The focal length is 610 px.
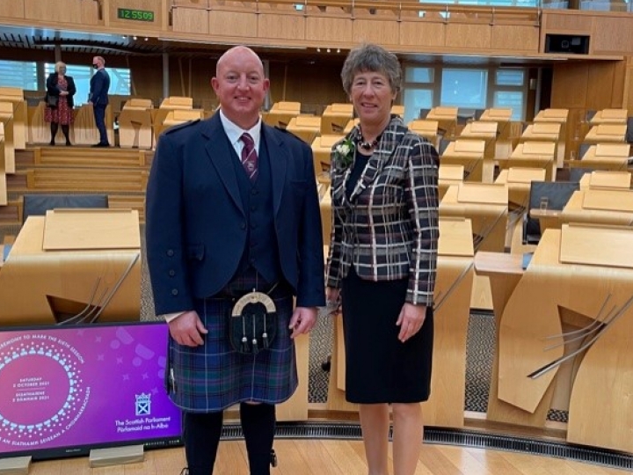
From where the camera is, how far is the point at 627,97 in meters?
11.2

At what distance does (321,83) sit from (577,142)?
5787mm

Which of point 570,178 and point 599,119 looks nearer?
point 570,178

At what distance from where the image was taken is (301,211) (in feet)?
5.28

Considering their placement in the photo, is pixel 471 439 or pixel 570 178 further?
pixel 570 178

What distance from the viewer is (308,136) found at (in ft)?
23.3

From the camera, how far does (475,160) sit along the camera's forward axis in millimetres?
5951

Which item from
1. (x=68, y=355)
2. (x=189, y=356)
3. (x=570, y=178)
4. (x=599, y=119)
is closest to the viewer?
(x=189, y=356)

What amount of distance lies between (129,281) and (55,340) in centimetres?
32

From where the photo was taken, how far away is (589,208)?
12.5ft

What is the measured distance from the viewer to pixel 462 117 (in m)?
11.5

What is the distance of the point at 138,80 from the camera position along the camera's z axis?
13280mm

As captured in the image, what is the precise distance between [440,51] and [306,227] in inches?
410

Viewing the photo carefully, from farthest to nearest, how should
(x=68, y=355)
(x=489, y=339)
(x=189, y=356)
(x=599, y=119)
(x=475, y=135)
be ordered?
(x=599, y=119) → (x=475, y=135) → (x=489, y=339) → (x=68, y=355) → (x=189, y=356)

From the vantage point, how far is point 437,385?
244 centimetres

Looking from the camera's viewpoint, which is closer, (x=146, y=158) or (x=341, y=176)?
(x=341, y=176)

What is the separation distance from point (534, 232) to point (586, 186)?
66 centimetres

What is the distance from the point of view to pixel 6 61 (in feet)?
41.2

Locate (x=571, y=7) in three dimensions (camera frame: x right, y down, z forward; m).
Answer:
(5.49, -4.94, 13.06)

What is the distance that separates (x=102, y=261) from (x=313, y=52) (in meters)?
10.0

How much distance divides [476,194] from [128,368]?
8.53ft

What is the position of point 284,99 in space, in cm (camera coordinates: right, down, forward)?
(-70, -300, 1334)

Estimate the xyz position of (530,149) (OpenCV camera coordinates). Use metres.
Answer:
(2.21, -0.90, 6.29)
